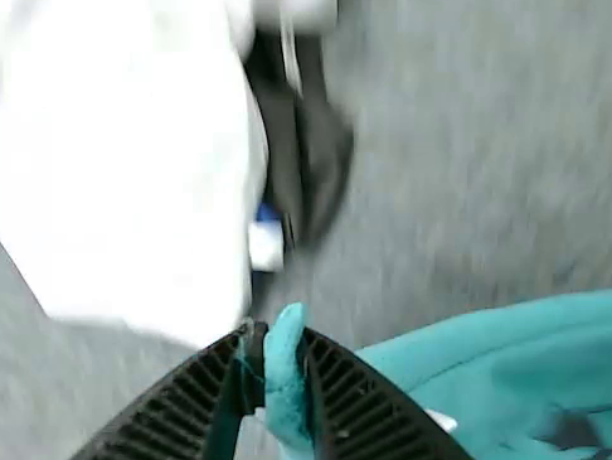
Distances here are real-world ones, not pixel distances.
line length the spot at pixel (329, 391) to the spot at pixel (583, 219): 22 centimeters
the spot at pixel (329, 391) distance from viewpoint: 11 centimeters
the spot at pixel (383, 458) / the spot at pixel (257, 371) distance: 4 centimeters
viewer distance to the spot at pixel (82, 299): 30 centimeters
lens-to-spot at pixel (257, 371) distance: 12 centimeters
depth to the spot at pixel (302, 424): 12 centimeters
